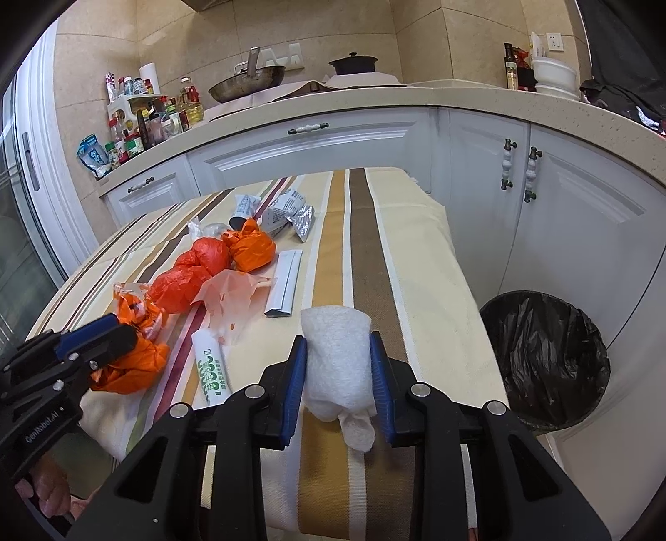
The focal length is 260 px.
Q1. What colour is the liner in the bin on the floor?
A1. The bin liner is black.

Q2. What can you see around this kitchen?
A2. I can see a cloth-covered table with crumpled bags and wrappers, a white cloth roll, a wok, a lidded pot, bottles, cabinets and a bin.

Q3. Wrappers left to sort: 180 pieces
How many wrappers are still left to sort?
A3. 180 pieces.

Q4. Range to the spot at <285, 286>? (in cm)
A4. 20

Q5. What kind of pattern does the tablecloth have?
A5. It has stripes of different widths and colours on a cream background.

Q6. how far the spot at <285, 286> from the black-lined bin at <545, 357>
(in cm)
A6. 46

